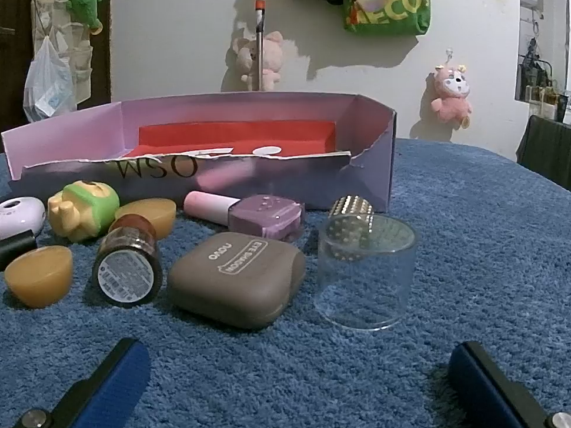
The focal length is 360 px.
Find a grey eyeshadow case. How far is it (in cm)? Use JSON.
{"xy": [241, 280], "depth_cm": 12.8}
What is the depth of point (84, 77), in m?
1.060
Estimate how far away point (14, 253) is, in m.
0.159
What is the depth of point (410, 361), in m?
0.114
